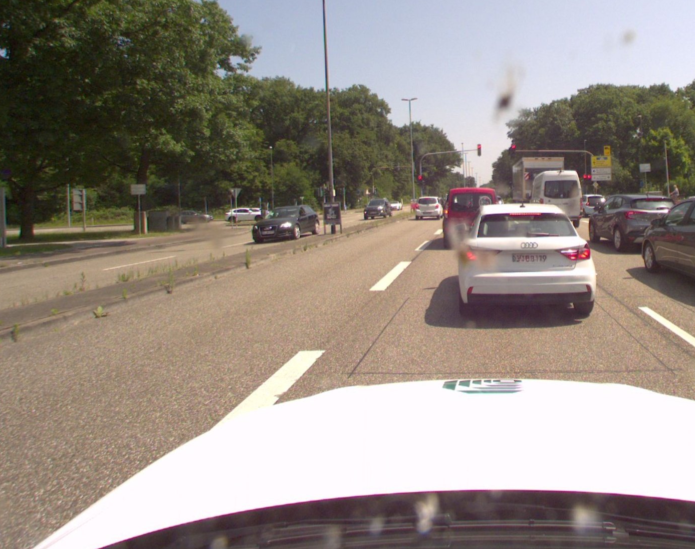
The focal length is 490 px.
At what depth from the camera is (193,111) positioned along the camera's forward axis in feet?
75.5

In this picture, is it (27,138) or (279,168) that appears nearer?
(27,138)

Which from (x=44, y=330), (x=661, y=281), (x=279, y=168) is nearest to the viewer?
(x=44, y=330)

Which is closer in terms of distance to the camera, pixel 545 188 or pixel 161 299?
pixel 161 299

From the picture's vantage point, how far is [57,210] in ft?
269

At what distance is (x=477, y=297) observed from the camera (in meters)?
5.62

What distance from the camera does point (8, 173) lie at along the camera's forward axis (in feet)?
120

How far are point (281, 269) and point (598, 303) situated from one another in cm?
732

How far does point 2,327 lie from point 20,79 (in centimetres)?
1742

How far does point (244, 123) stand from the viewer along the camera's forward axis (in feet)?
129

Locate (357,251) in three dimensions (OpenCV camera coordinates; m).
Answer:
(0.38, -0.64, 14.00)

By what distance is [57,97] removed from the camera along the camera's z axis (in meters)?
20.3

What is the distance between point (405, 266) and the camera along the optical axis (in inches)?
426

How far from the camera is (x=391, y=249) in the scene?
47.2 feet

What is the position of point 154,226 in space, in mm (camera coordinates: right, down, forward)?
(-14304, -4080, 43009)

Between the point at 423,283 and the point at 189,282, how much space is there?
4008 mm

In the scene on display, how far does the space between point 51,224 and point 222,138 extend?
164ft

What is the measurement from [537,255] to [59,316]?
5.84 meters

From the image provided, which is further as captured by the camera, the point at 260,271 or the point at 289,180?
the point at 289,180

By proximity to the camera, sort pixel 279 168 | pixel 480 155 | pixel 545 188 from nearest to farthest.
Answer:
1. pixel 545 188
2. pixel 480 155
3. pixel 279 168

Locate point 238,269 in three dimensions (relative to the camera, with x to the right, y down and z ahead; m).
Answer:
(-2.10, -0.16, 11.18)

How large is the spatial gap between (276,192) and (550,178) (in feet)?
209

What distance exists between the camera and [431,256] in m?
12.3
